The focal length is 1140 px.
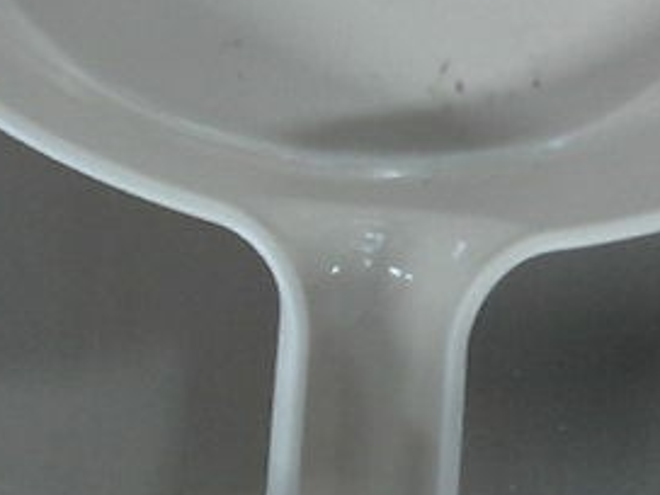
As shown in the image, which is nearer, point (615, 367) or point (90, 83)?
point (90, 83)

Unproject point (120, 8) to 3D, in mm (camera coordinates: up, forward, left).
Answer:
(48, 234, 43)

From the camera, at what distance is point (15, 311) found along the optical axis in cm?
24.3

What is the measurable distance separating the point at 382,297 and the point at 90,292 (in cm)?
8.2

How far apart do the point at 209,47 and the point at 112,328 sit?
0.06m

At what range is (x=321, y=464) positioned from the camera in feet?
0.60

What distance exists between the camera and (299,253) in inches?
7.32

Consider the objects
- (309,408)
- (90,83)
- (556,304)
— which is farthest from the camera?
(556,304)

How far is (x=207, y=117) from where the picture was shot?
238 millimetres

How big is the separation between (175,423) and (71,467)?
0.03 meters

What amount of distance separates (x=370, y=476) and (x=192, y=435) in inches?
2.89

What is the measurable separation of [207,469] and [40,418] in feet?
0.13

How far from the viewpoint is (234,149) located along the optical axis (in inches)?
9.34

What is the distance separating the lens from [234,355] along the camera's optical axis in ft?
0.81

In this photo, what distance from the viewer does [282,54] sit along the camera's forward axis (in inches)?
9.39

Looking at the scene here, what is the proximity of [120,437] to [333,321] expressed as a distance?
0.08m

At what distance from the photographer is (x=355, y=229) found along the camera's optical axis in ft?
0.62

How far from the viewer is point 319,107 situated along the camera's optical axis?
241mm

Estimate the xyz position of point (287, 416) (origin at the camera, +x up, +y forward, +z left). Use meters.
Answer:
(-0.027, 0.181, 0.007)

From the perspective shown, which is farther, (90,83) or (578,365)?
(578,365)

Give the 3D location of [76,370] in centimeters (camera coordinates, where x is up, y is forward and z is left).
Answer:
(-2.7, 24.5, 5.6)

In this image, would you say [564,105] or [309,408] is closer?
[309,408]

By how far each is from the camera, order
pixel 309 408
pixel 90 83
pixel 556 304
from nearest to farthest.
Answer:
pixel 309 408 < pixel 90 83 < pixel 556 304
